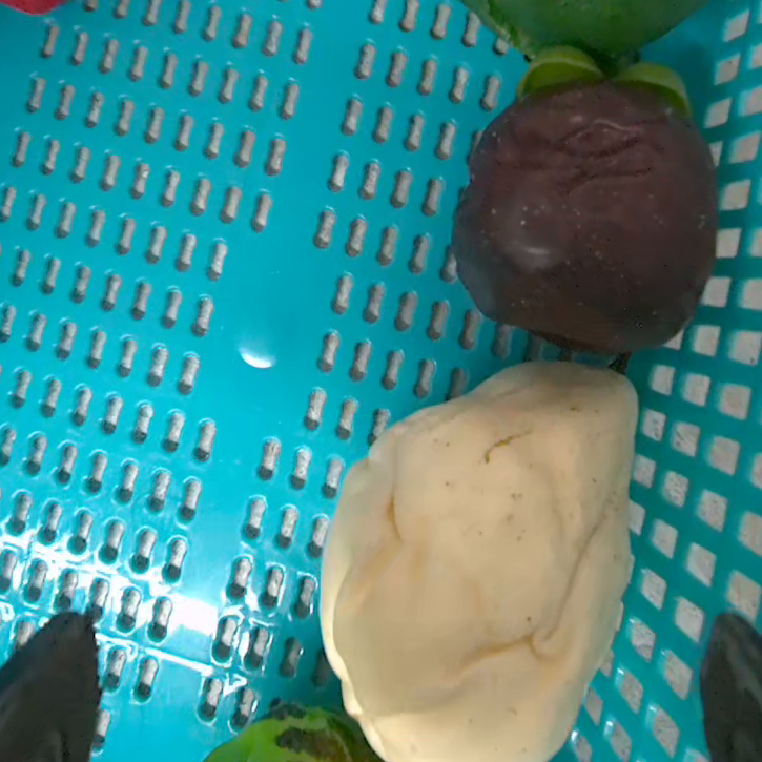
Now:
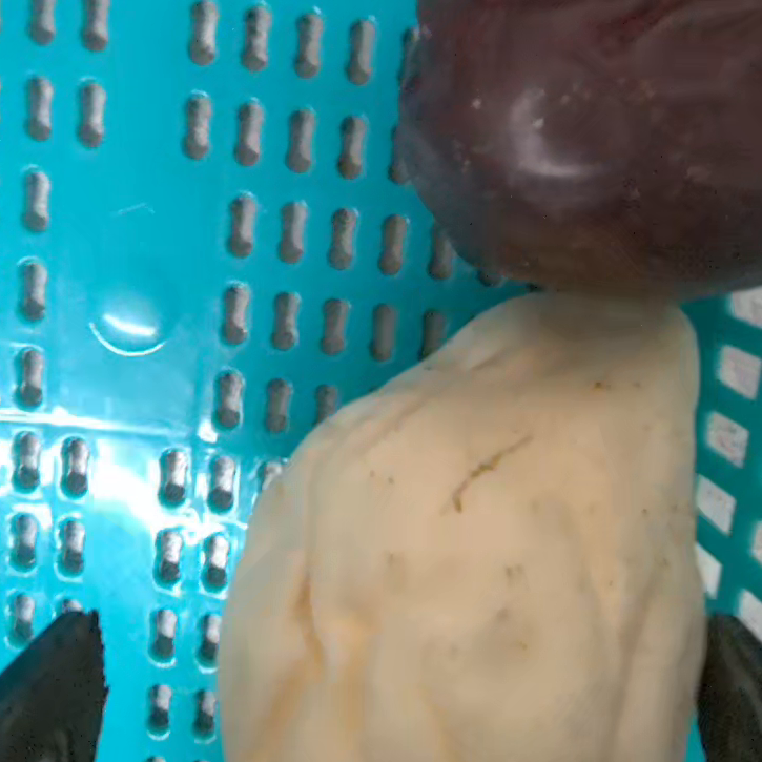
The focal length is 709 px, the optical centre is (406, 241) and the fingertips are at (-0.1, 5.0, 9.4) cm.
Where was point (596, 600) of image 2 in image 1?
[562, 521]
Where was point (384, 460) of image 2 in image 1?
[442, 434]
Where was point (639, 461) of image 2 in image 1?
[593, 452]
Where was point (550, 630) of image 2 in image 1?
[535, 531]
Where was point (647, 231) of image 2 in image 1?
[576, 286]
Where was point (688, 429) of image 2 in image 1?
[625, 443]
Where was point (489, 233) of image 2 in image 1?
[493, 285]
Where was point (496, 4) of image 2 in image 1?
[508, 166]
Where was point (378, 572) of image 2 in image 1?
[437, 491]
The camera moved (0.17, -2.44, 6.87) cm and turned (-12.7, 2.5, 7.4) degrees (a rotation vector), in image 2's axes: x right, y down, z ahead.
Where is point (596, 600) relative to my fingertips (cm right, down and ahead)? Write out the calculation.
Same point in image 1: (562, 521)
Lens distortion: small
With the camera's turn undone = (562, 521) rotated by (12.7, -2.5, -7.4) degrees = (545, 332)
Shift in y = 332 − 600 = -268 px
Pixels from centre = 332 − 241 = 91 px
Depth = (focal length × move down − pixels from centre × move ahead) ÷ shift = (709 × (-2.44) − 91 × 6.87) ÷ (-268) = (-1729.96 − 625.17) ÷ (-268) = -2355.13 ÷ (-268) = 8.8 cm
Right of the camera ≈ 2.4 cm
Down from the camera ≈ 4.2 cm
From the fingertips = (right, down, depth) − fingertips = (2.4, 4.2, 8.8) − (-0.1, 5.0, 9.4) = (2.5, -0.8, -0.6) cm
If I closed now, would that point be between the fingertips? maybe
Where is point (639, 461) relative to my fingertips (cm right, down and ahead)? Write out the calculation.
Same point in image 1: (593, 452)
Lens distortion: small
With the camera's turn undone = (593, 452) rotated by (12.7, -2.5, -7.4) degrees = (569, 266)
Shift in y = 266 − 461 = -195 px
Pixels from centre = 266 − 241 = 25 px
Depth = (focal length × move down − pixels from centre × move ahead) ÷ shift = (709 × (-2.44) − 25 × 6.87) ÷ (-195) = (-1729.96 − 171.75) ÷ (-195) = -1901.71 ÷ (-195) = 9.8 cm
Right of the camera ≈ 3.2 cm
Down from the camera ≈ 2.8 cm
From the fingertips = (right, down, depth) − fingertips = (3.2, 2.8, 9.8) − (-0.1, 5.0, 9.4) = (3.3, -2.2, 0.4) cm
If I closed now, would that point be between the fingertips? no
